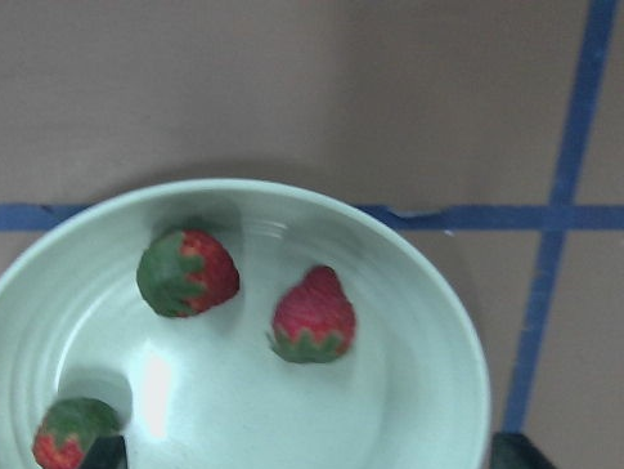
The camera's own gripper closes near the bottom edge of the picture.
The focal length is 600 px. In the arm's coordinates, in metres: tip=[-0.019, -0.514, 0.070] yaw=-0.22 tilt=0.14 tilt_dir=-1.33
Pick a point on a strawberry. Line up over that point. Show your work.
Strawberry: at (314, 318)
Going straight down, the gripper lands at: (290, 366)
Error right in the image ≈ 0.008 m
Error up in the image ≈ 0.019 m
Image right, in the arm's axes = (cos(yaw), sin(yaw)) = (cos(-0.22), sin(-0.22)) = (0.976, -0.218)
Image up, in the arm's axes = (-sin(yaw), cos(yaw)) = (0.218, 0.976)
Move = error right × image right + error up × image up = 0.008 × (0.976, -0.218) + 0.019 × (0.218, 0.976) = (0.012, 0.017) m
Target = tip + move = (-0.019, -0.514) + (0.012, 0.017) = (-0.007, -0.497) m
Length of the move = √(0.012² + 0.017²) = 0.021 m
Lined up already (within 0.02 m)? 0.021 ≥ 0.02, so no
